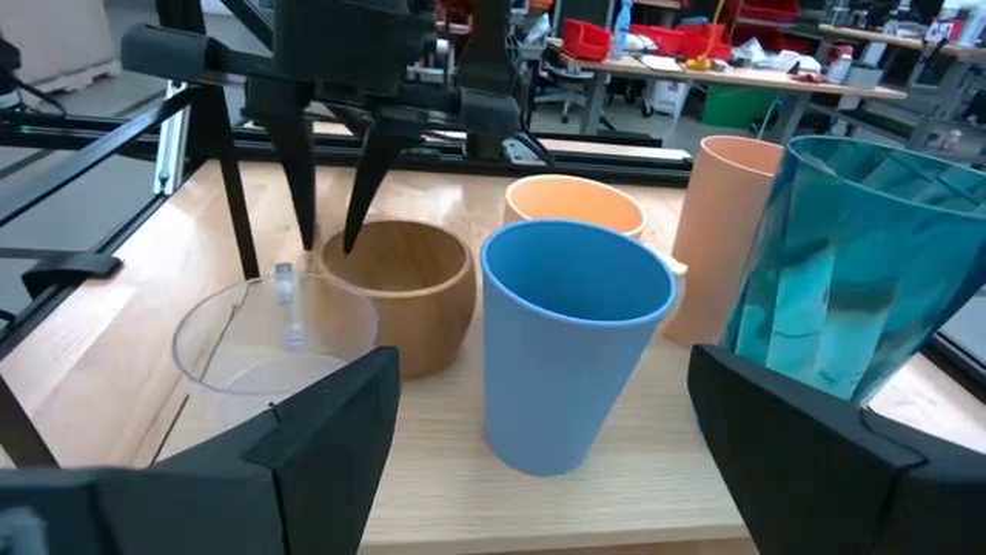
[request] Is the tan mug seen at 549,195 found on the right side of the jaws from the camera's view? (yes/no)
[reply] Yes.
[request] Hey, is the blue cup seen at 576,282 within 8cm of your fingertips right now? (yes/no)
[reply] No.
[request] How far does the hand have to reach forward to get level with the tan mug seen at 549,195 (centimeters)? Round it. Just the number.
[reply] 24
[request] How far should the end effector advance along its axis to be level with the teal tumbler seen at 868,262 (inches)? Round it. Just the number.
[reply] 3
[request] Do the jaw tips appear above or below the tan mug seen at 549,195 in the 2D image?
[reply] Below.
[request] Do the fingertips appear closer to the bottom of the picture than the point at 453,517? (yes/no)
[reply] No.
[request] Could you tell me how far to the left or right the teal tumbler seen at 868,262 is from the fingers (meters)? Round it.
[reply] right: 0.13
